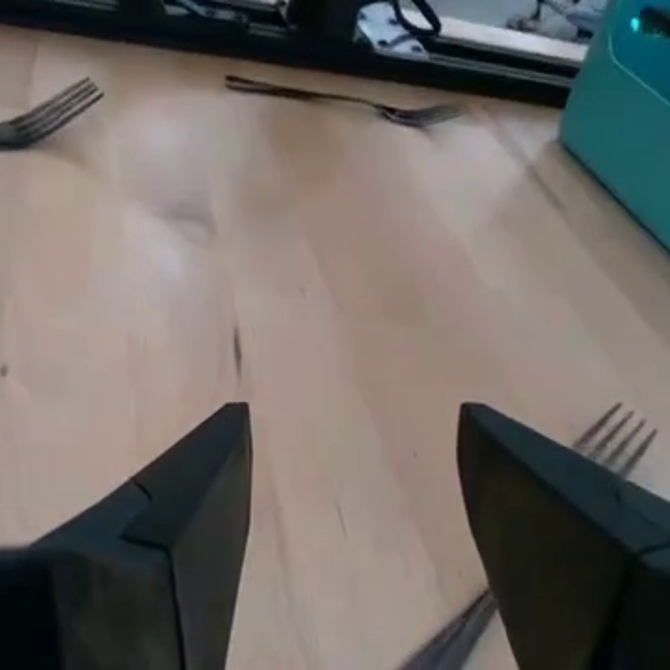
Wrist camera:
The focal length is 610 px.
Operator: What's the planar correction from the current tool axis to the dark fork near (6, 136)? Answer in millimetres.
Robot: 162 mm left, then 41 mm up.
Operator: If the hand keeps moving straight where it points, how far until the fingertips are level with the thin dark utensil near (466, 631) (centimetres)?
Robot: 5.2 cm.
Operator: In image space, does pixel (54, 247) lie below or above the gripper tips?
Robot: Above.
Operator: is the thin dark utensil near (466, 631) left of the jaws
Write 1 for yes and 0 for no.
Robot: 0
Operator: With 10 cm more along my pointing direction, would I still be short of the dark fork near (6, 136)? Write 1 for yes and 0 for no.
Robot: 1
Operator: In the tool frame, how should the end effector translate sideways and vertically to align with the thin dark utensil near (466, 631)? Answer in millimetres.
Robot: 43 mm right, then 100 mm down.
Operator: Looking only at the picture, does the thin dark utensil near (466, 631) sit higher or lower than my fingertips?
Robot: Lower.
